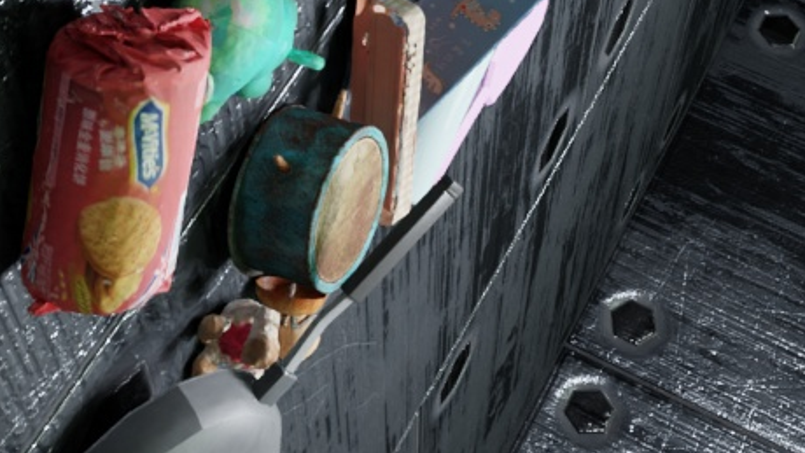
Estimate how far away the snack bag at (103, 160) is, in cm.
76.6
